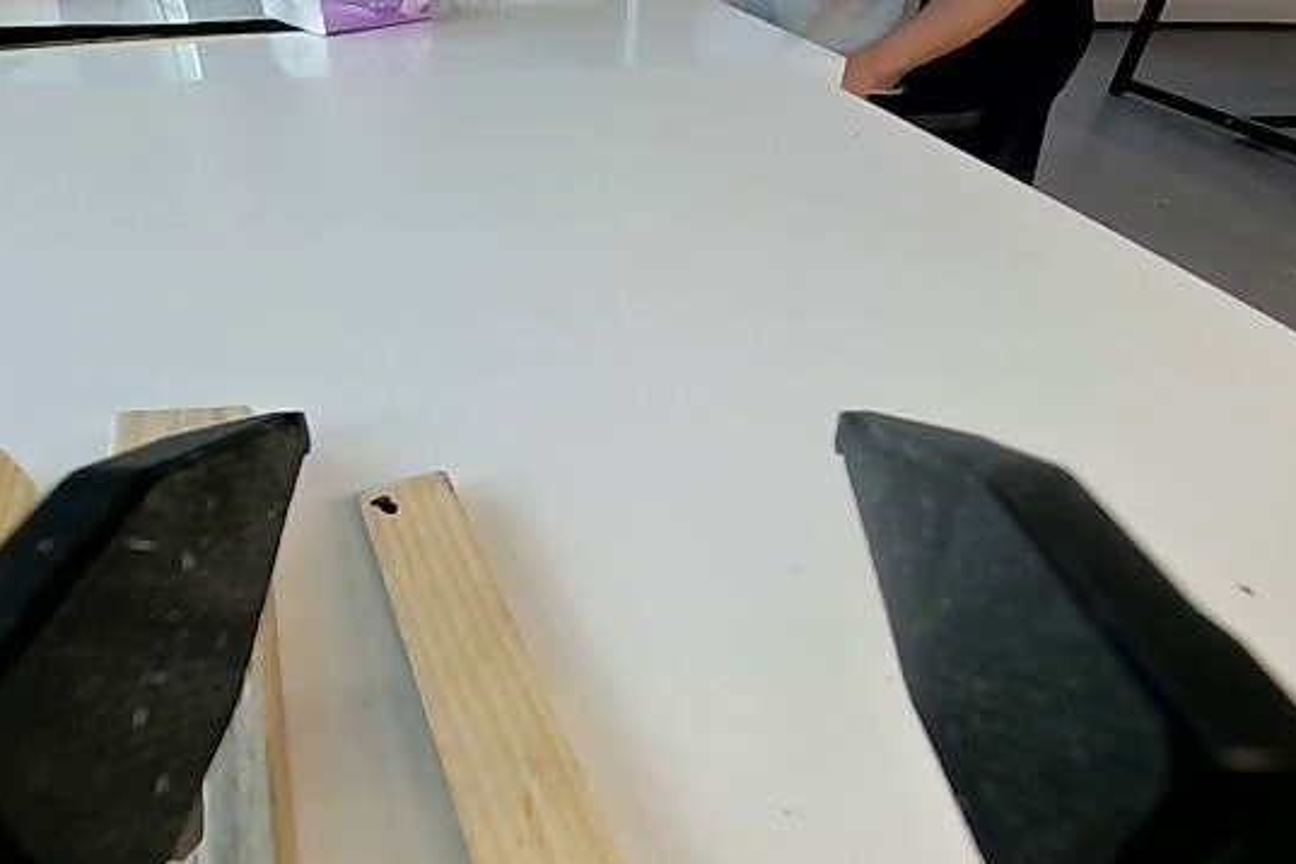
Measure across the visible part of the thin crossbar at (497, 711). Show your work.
Physical size ≈ 2.3 cm
Edge pixels: (430, 741), (543, 692)
Size in pixels = √((543 - 430)² + (741 - 692)²) = 123 px
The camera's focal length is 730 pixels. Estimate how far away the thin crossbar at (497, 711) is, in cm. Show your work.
Depth = focal length · physical size / size in pixels = 730 · 2.3 / 123 = 13.7 cm
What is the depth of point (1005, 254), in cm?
32.7
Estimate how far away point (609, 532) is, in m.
0.195
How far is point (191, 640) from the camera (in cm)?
7.5
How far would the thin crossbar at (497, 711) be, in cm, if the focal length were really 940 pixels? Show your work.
Depth = focal length · physical size / size in pixels = 940 · 2.3 / 123 = 17.6 cm
